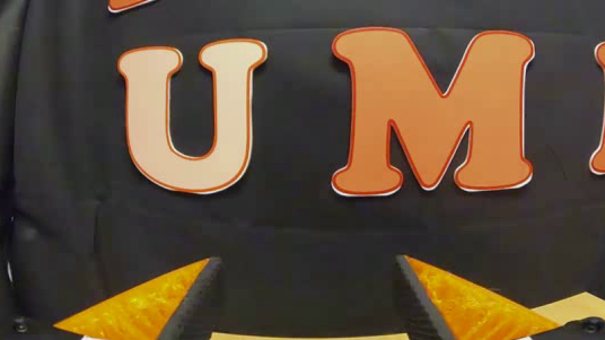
Input: Say the depth of the spot at pixel (430,71). In inches, please.
Output: 23.0 inches.
Input: Less than 30 inches between the lens and the spot at pixel (243,175)?
Output: Yes.
Input: Check whether the distance from the camera to the spot at pixel (185,166) is below 61 inches.
Output: Yes.
Input: Estimate the camera's range to the spot at pixel (191,137). In inches, please.
Output: 25.7 inches.
Input: Estimate depth: the spot at pixel (182,194). In inches, please.
Output: 26.4 inches.
